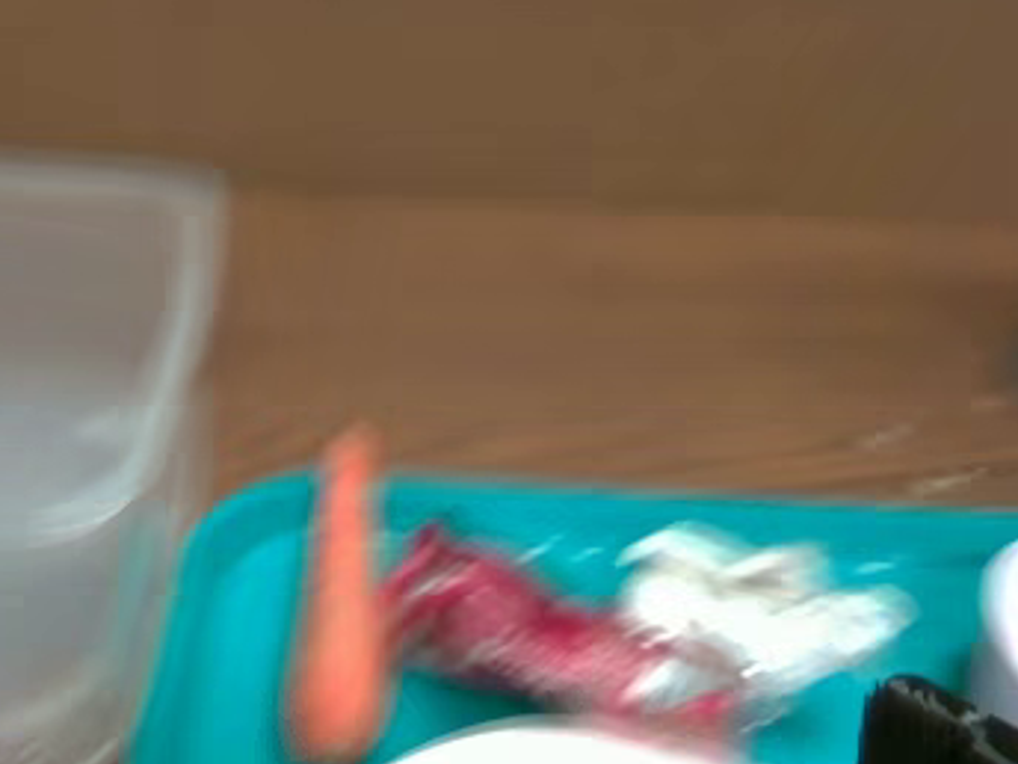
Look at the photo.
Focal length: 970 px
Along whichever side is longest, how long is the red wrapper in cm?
approx. 10.9 centimetres
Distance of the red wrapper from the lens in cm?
approx. 29.5 centimetres
